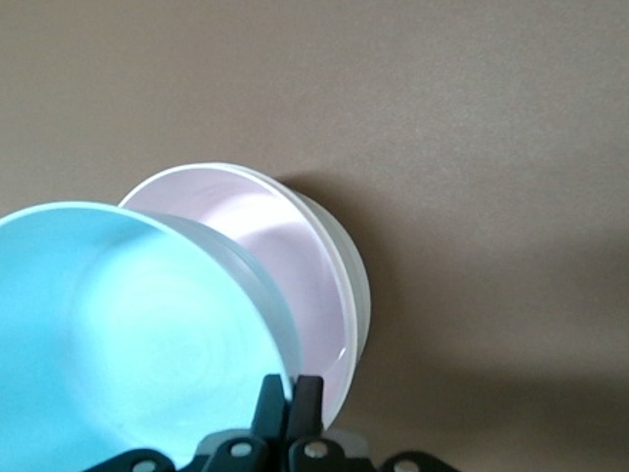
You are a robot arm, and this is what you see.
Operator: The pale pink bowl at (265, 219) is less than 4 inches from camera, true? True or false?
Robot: false
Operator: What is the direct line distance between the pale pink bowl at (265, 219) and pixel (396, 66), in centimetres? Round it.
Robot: 9 centimetres
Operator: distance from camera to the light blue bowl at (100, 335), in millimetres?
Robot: 202 millimetres
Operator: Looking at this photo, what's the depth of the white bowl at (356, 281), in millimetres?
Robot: 228 millimetres
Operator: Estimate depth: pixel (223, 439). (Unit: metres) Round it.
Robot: 0.13 metres
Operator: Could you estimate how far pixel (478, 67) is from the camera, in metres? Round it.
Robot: 0.21 metres
